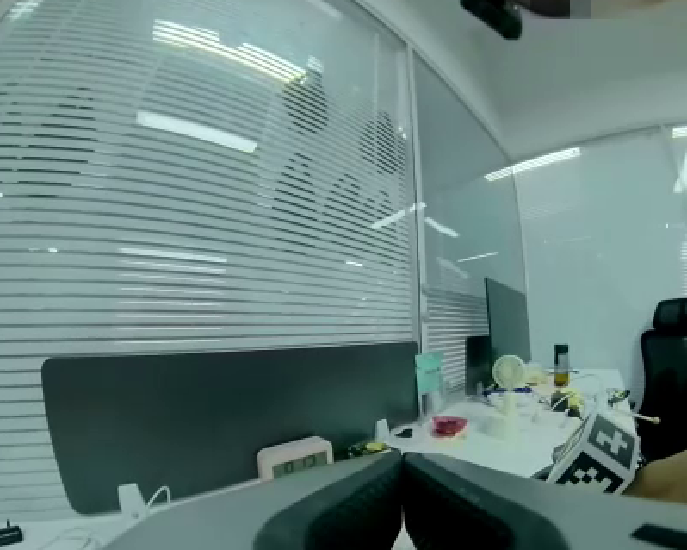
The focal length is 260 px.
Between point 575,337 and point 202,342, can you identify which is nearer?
point 202,342

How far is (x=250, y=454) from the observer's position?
39.7 cm

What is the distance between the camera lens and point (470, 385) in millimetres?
873

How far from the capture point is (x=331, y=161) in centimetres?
73.8

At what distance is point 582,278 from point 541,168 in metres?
0.91

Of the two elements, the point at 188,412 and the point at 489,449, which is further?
the point at 489,449

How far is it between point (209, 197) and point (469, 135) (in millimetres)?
1440

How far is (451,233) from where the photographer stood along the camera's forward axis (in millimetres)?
1030

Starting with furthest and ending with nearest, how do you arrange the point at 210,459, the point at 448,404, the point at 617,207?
the point at 617,207 > the point at 448,404 > the point at 210,459

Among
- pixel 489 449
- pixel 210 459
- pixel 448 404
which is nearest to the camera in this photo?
pixel 210 459

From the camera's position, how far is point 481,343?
3.095 ft

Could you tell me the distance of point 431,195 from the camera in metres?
0.98

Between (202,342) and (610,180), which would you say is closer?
(202,342)

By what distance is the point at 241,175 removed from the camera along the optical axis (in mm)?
577

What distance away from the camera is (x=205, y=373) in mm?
393

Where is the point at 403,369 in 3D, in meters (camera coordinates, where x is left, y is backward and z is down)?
(-0.160, -0.659, 0.257)

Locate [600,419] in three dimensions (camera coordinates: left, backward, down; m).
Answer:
(-0.257, -0.155, 0.137)

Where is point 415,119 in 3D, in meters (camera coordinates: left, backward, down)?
(-0.264, -0.983, -0.637)

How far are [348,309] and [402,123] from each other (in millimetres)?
794

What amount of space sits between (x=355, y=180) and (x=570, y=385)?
126.3cm

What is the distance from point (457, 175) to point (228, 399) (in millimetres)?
1251

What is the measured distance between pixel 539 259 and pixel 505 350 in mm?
1136

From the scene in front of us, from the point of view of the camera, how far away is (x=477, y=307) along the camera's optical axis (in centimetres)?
108.1
